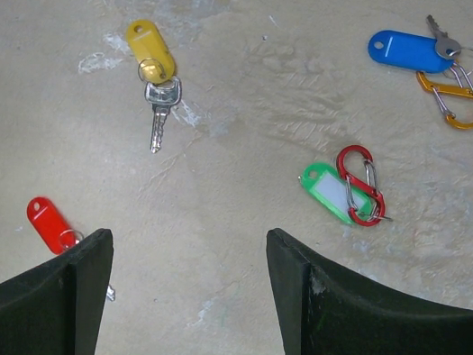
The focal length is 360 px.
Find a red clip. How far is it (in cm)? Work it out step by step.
Position in the image: (368, 188)
Opposite edges: (350, 146), (371, 225)
Span in pixels = √((371 - 350)² + (225 - 146)²) = 82 px
Real span ≈ 5.1 cm
Depth = focal length · real span / span in pixels = 360 · 5.1 / 82 = 22.4 cm
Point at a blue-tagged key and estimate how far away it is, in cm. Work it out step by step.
Position in the image: (395, 49)
Opposite edges: (407, 69), (414, 35)
Span in pixels = √((414 - 407)² + (69 - 35)²) = 35 px
Real span ≈ 2.1 cm
Depth = focal length · real span / span in pixels = 360 · 2.1 / 35 = 21.6 cm
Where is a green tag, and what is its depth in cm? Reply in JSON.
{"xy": [321, 179], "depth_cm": 22.6}
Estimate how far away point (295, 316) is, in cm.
11.0
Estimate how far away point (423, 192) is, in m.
0.219
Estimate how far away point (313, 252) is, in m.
0.113
